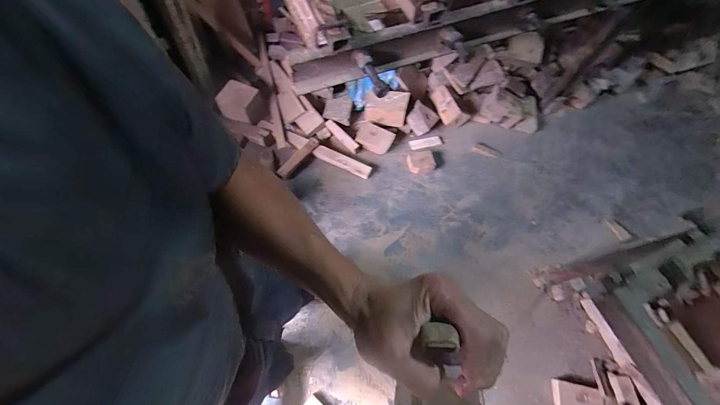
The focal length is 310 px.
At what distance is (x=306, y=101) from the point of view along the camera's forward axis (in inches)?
67.37

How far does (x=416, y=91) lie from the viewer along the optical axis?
191.2cm

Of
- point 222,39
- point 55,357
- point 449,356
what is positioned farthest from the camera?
point 222,39

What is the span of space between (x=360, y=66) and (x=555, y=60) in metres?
1.521

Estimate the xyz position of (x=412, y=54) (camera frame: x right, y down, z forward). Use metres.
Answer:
(0.174, -0.492, 1.036)

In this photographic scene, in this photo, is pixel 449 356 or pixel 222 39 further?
pixel 222 39

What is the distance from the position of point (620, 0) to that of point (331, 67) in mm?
1130

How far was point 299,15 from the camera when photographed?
118.5 cm

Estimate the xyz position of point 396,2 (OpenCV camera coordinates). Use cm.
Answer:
(12.8, -70.7, 110.5)

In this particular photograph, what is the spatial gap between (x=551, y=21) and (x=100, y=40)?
144.9 centimetres

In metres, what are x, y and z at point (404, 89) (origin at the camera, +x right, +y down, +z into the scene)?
(0.262, -0.659, 1.823)

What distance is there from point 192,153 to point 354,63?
2.992 feet

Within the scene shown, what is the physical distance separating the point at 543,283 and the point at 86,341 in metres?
1.590

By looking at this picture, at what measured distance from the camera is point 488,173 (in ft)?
5.373

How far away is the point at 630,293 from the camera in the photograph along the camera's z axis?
0.630m

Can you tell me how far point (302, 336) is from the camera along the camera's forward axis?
49.96 inches

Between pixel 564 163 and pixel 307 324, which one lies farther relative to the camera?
pixel 564 163

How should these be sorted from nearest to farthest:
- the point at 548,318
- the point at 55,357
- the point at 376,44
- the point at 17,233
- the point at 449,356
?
1. the point at 17,233
2. the point at 55,357
3. the point at 449,356
4. the point at 376,44
5. the point at 548,318

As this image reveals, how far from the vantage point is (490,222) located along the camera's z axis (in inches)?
59.61

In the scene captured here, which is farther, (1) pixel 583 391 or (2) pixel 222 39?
(2) pixel 222 39

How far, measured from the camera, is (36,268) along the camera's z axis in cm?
15.1

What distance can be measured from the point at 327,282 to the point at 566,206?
166.6cm

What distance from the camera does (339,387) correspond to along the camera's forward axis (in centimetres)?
119.8
